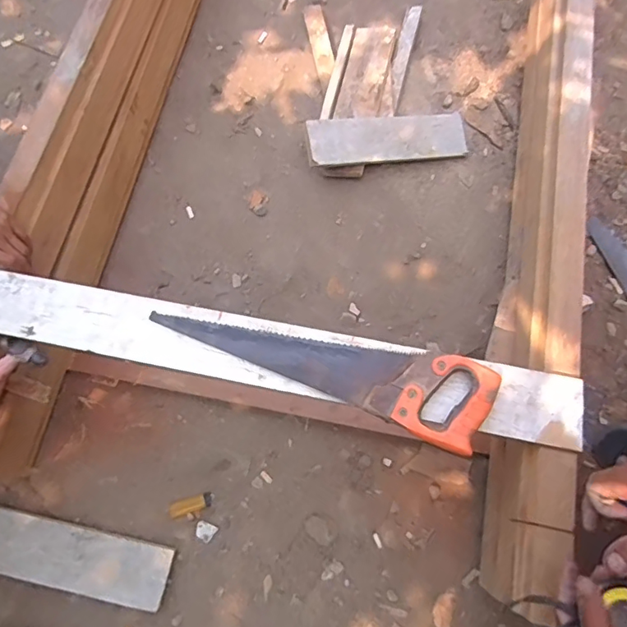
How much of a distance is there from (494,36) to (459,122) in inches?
10.00

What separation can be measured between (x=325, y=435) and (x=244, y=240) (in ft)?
1.378

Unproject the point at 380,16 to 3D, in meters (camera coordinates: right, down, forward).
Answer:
(0.154, -0.685, 1.139)

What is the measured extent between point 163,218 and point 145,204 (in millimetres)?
52

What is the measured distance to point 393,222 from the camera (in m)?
1.036

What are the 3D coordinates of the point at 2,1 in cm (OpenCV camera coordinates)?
(-74.5, -75.2, 121.7)

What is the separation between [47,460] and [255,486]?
38.6 cm

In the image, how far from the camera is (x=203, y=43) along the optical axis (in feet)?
3.794

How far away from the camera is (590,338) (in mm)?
942

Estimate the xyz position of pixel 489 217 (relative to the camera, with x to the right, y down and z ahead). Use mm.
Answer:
(356, -196, 1017)

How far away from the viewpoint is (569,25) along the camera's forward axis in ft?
2.636

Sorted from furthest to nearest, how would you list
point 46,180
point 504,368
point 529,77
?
point 529,77 > point 46,180 > point 504,368

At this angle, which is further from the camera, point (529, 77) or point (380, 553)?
point (529, 77)

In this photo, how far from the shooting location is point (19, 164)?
822 mm

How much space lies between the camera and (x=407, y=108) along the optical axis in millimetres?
1096

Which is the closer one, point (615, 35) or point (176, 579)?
point (176, 579)

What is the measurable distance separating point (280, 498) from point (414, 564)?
0.814 ft

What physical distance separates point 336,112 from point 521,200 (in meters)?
0.419

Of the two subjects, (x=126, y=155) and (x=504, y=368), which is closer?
(x=504, y=368)

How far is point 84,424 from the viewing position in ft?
3.241

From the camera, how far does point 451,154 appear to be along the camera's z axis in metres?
1.047

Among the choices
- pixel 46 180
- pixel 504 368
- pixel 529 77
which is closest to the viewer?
pixel 504 368

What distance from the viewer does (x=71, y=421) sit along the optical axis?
0.991 metres
